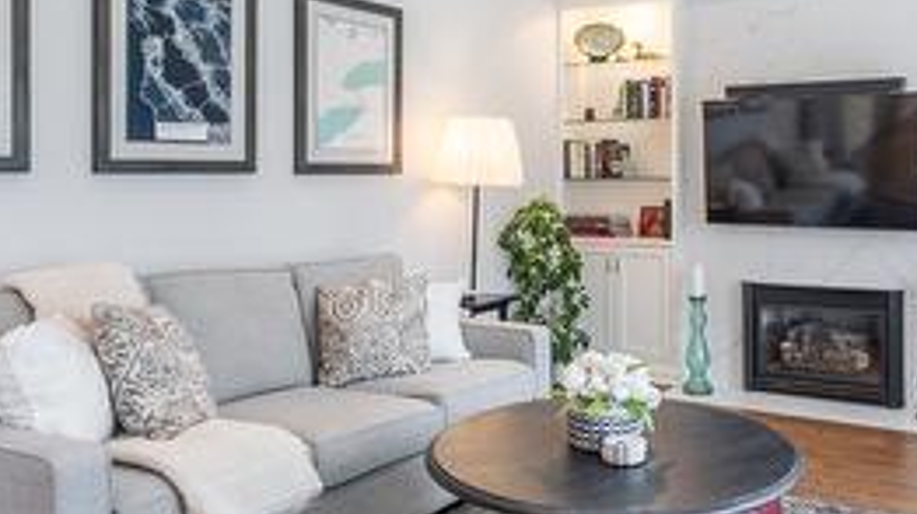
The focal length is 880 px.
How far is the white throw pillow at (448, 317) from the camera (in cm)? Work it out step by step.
Endpoints: (441, 282), (450, 362)
Real size ≈ 35.0 cm
Size in pixels = √((450 − 441)² + (362 − 282)²) = 81 px
Depth = focal length × real size ÷ size in pixels = 880 × 35.0 ÷ 81 = 380.2 cm
